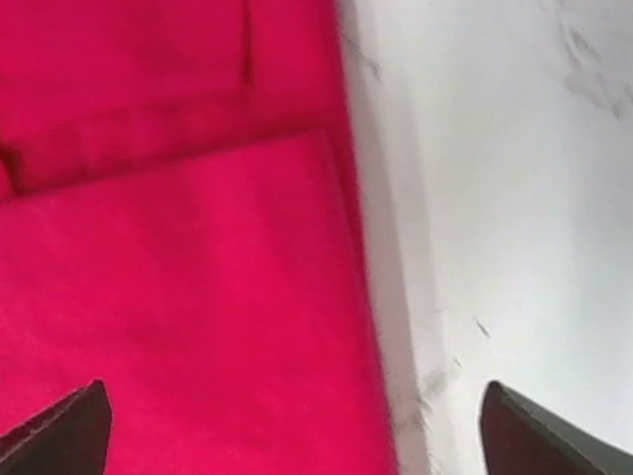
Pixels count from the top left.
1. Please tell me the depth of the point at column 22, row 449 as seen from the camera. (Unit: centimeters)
Looks like 10.3 cm.
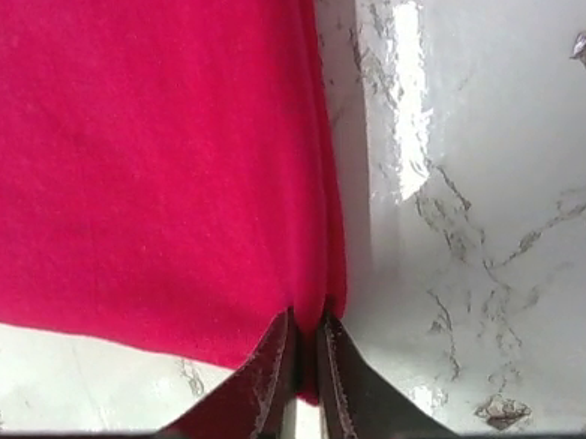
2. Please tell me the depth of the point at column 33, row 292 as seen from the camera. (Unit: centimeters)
Looks like 20.3 cm.
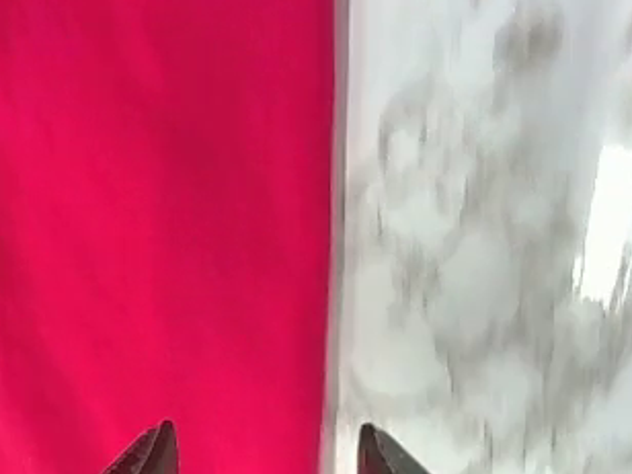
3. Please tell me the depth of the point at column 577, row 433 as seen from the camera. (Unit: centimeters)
Looks like 17.9 cm.
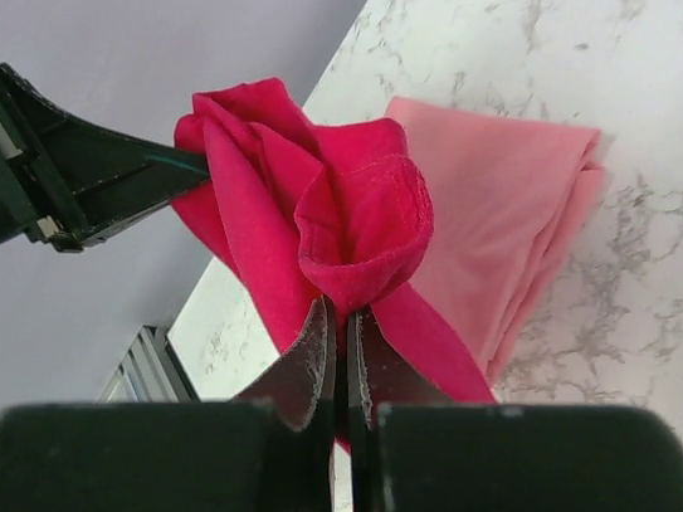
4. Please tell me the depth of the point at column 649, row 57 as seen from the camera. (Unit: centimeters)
Looks like 36.1 cm.
